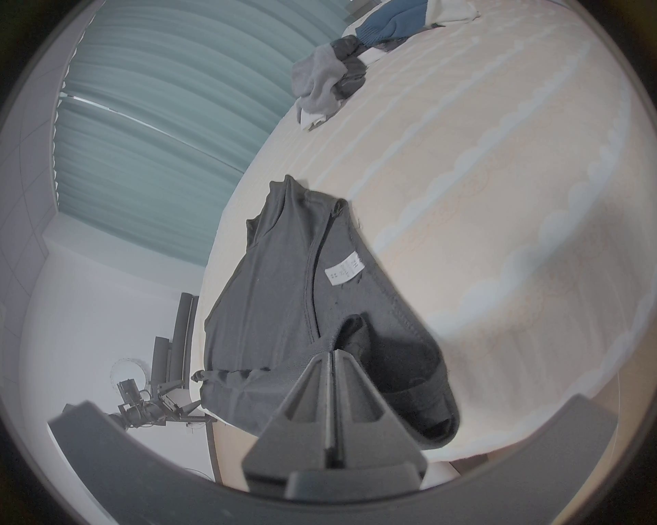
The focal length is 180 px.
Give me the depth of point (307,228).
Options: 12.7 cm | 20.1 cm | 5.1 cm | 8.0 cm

20.1 cm

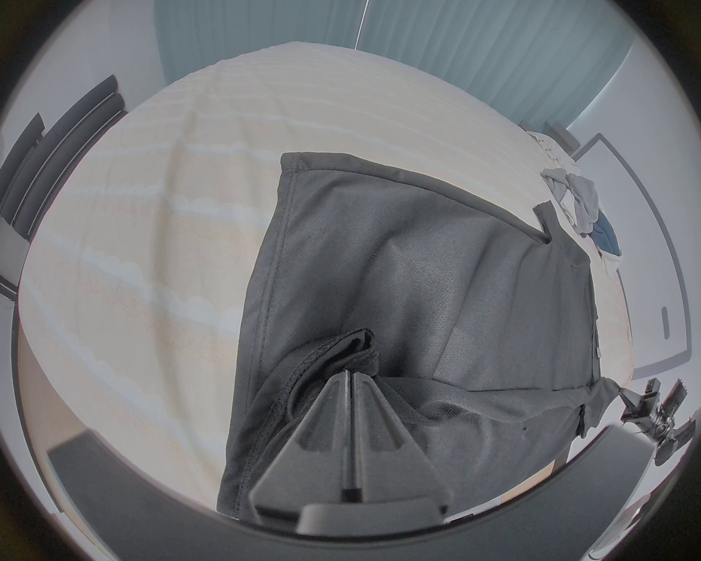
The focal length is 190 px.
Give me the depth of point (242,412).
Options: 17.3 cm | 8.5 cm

8.5 cm

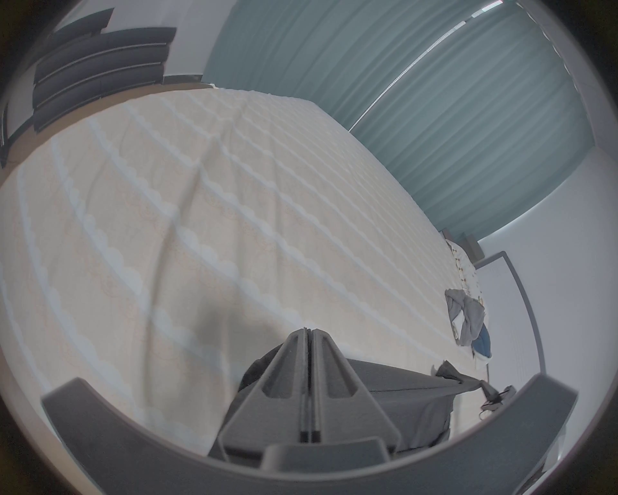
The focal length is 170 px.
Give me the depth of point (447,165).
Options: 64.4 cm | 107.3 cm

107.3 cm

